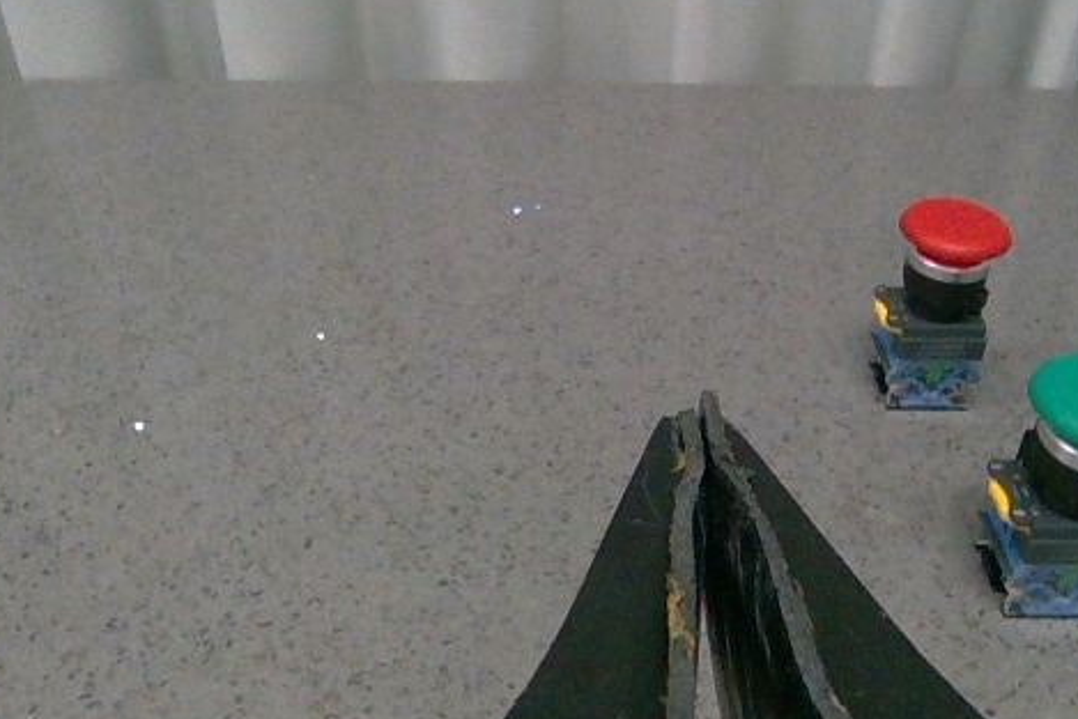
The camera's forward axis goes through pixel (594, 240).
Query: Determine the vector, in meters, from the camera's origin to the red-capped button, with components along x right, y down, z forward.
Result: 0.126, -0.003, 0.320
